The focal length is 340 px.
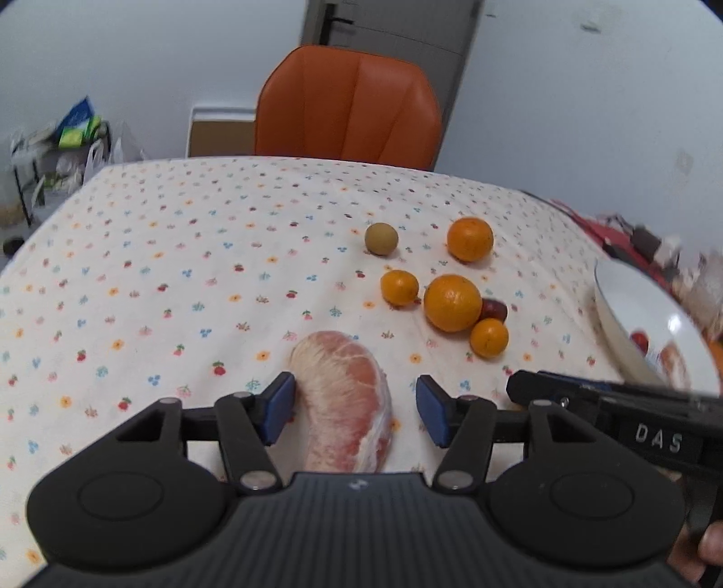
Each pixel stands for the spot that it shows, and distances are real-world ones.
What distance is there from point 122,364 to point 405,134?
866mm

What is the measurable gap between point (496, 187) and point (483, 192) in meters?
0.06

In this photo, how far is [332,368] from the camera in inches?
5.68

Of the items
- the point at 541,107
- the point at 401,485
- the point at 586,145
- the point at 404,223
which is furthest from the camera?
the point at 541,107

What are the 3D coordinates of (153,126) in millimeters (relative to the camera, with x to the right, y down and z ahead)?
(-1089, -934, 1372)

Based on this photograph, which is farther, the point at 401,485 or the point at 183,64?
the point at 183,64

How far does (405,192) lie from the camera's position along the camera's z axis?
39.1 centimetres

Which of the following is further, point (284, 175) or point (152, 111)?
point (152, 111)

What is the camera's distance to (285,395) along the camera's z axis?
132 millimetres

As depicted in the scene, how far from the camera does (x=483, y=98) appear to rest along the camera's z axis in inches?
54.47

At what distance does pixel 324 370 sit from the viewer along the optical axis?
145 mm

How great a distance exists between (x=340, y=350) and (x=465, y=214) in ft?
0.95

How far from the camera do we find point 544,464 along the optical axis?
0.06m

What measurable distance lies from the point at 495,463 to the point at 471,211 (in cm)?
31.5

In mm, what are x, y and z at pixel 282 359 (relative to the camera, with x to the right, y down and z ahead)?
(-42, 32, 181)

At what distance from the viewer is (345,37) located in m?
1.30

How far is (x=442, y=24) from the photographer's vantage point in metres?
1.30

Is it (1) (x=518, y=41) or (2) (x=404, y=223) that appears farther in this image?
(1) (x=518, y=41)

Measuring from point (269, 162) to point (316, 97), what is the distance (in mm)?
536

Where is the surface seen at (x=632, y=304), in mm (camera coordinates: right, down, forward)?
(325, 3, 298)

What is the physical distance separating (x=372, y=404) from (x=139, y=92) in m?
1.94

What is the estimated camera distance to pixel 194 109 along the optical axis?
1.39m

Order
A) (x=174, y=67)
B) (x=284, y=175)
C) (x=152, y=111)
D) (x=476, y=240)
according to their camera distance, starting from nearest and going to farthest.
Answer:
(x=476, y=240) < (x=284, y=175) < (x=174, y=67) < (x=152, y=111)
